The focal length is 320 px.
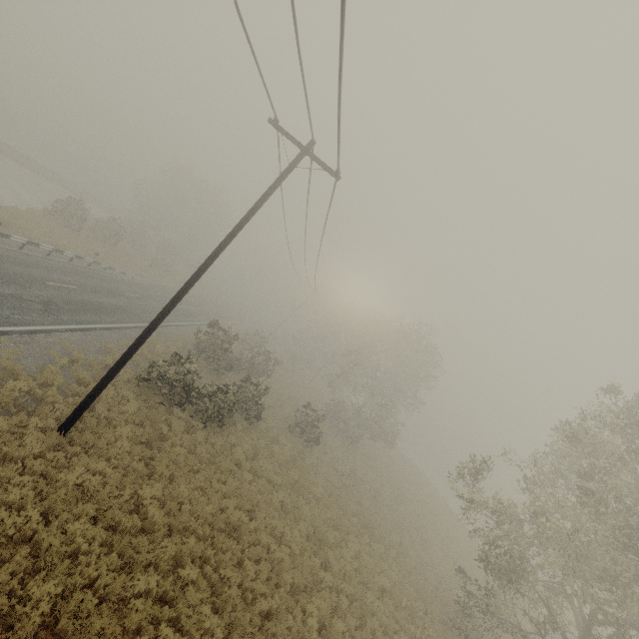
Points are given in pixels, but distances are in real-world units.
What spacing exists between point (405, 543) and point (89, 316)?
79.0 ft

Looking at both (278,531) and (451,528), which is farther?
(451,528)

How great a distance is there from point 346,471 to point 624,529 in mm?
17257

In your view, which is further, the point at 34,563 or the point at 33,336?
the point at 33,336

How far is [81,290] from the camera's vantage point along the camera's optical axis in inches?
788

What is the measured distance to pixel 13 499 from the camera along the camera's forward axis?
7441 mm

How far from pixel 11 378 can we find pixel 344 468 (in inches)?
848

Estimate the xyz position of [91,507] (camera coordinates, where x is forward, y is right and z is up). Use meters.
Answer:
(8.38, -5.98, -4.93)

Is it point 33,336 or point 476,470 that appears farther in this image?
point 476,470

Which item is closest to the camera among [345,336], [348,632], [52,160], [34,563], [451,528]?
[34,563]

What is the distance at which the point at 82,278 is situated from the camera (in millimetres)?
21906

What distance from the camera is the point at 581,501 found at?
11.0 meters

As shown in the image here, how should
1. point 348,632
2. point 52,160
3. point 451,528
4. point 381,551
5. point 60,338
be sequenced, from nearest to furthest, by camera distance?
1. point 348,632
2. point 60,338
3. point 381,551
4. point 451,528
5. point 52,160

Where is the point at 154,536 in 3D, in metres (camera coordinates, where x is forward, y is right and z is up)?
(9.27, -4.79, -6.30)

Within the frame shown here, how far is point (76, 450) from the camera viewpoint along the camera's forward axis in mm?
9898

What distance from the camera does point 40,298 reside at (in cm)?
1583

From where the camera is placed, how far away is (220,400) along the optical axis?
53.8ft

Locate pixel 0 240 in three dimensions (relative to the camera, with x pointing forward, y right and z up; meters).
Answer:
(19.02, -18.99, 4.72)
